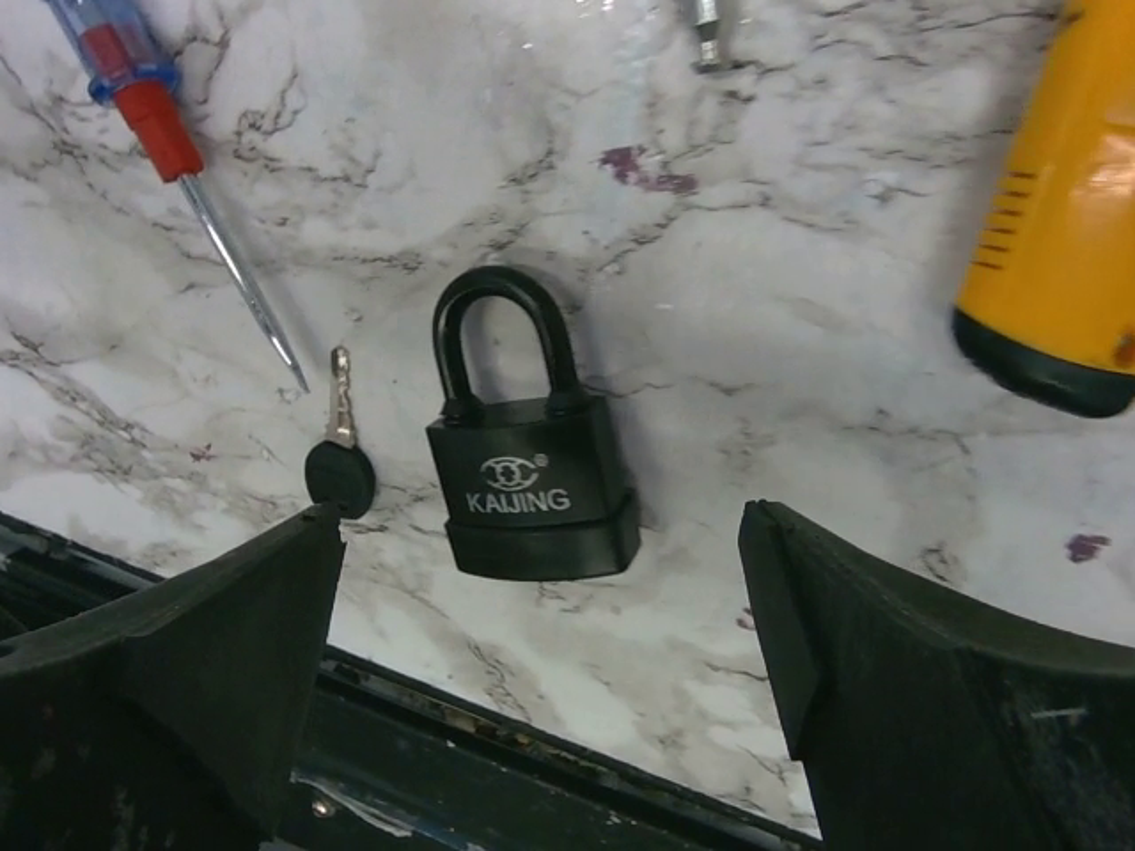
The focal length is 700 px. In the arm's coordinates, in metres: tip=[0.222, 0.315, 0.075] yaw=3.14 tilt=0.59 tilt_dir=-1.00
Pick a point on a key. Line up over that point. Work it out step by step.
Key: pixel (337, 468)
Where the gripper would land: (608, 443)
Error right in the picture: about -0.102 m
Error up in the picture: about -0.028 m
Picture right, in the arm's axes = (cos(yaw), sin(yaw)) = (cos(3.14), sin(3.14)) = (-1.000, 0.002)
Picture up, in the arm's axes = (-sin(yaw), cos(yaw)) = (-0.002, -1.000)
Move = error right * picture right + error up * picture up = -0.102 * (-1.000, 0.002) + (-0.028) * (-0.002, -1.000) = (0.102, 0.028) m
Target = tip + move = (0.222, 0.315) + (0.102, 0.028) = (0.324, 0.343) m
Length of the move = sqrt(0.102^2 + 0.028^2) = 0.106 m
Lined up before moving (within 0.02 m)? 0.106 >= 0.02, so no
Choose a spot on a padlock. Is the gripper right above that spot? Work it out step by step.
Padlock: pixel (541, 500)
Where the gripper would land: (608, 443)
Error right in the picture: about -0.016 m
Error up in the picture: about -0.016 m
Picture right, in the arm's axes = (cos(yaw), sin(yaw)) = (cos(3.14), sin(3.14)) = (-1.000, 0.002)
Picture up, in the arm's axes = (-sin(yaw), cos(yaw)) = (-0.002, -1.000)
Move = error right * picture right + error up * picture up = -0.016 * (-1.000, 0.002) + (-0.016) * (-0.002, -1.000) = (0.016, 0.016) m
Target = tip + move = (0.222, 0.315) + (0.016, 0.016) = (0.238, 0.331) m
Length of the move = sqrt(0.016^2 + 0.016^2) = 0.023 m
Lined up (within 0.02 m)? 0.023 >= 0.02, so no
